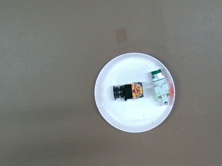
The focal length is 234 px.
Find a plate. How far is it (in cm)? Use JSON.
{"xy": [125, 117], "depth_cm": 55.9}
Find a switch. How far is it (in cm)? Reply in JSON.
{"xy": [160, 86], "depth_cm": 51.5}
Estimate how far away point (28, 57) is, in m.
0.542
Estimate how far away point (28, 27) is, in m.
0.531
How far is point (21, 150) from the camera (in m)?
0.582
